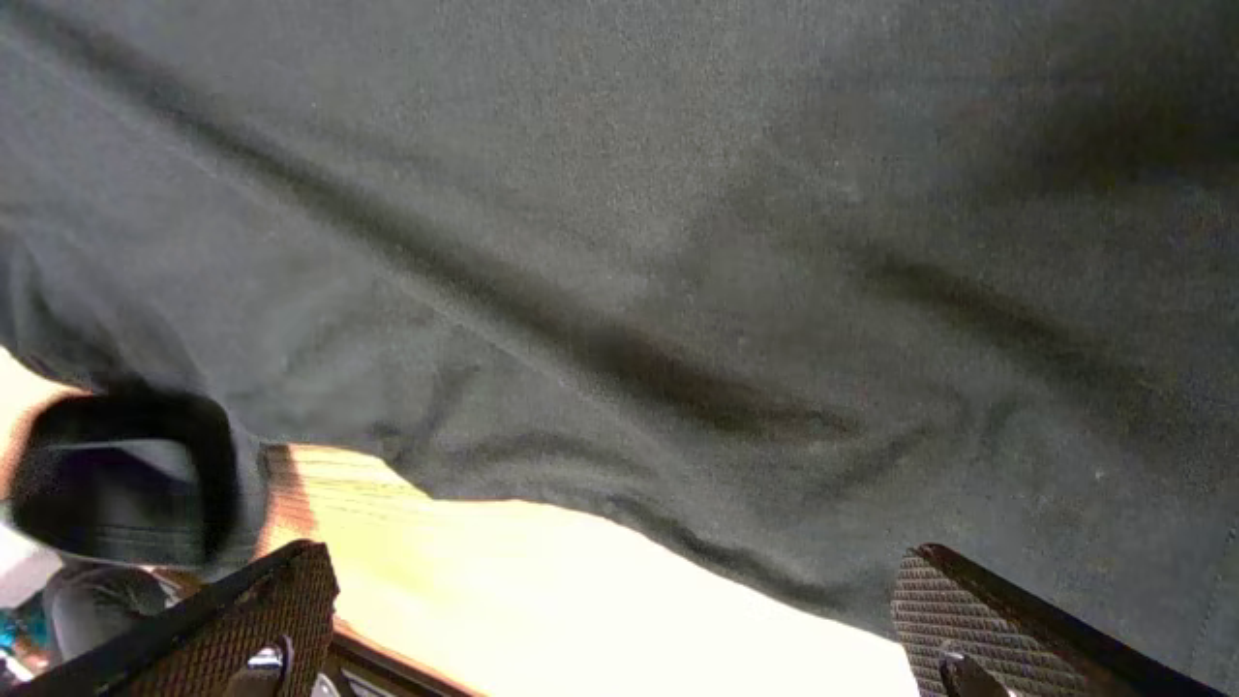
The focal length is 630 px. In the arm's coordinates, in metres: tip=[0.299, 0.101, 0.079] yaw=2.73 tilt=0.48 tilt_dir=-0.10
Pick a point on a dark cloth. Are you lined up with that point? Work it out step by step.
Dark cloth: at (746, 273)
Spot straight below the gripper: (769, 316)
Gap right in the picture ≈ -0.008 m
Gap up in the picture ≈ 0.010 m
Picture right, in the arm's axes = (cos(yaw), sin(yaw)) = (cos(2.73), sin(2.73)) = (-0.916, 0.400)
Picture up, in the arm's axes = (-sin(yaw), cos(yaw)) = (-0.400, -0.916)
Move = gap right × picture right + gap up × picture up = -0.008 × (-0.916, 0.400) + 0.010 × (-0.400, -0.916) = (0.003, -0.012) m
New position = tip + move = (0.299, 0.101) + (0.003, -0.012) = (0.302, 0.089) m
Length of the move = √(0.003² + (-0.012)²) = 0.012 m
Lined up (within 0.02 m)? 0.012 < 0.02, so yes
